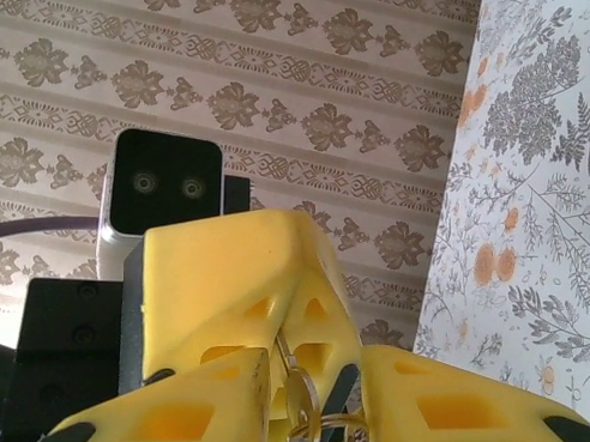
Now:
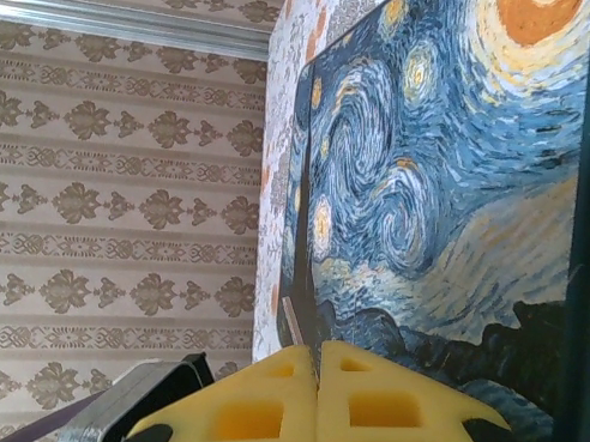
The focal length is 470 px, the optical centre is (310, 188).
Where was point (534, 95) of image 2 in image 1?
out of view
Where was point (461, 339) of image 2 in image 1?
out of view
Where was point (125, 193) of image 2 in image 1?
[287, 102]
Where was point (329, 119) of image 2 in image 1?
out of view
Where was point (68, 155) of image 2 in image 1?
[230, 49]
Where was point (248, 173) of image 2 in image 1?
[435, 98]
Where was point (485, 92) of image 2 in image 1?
out of view
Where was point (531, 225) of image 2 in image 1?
out of view
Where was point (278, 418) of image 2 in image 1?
on the gripper
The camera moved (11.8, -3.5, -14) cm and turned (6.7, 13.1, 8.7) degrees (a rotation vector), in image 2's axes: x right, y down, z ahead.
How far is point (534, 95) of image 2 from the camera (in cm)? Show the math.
Same point in image 1: out of view, so can't triangulate
Depth: about 7.0 cm
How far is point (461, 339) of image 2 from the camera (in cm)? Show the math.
Same point in image 1: out of view, so can't triangulate
Depth: about 8.2 cm
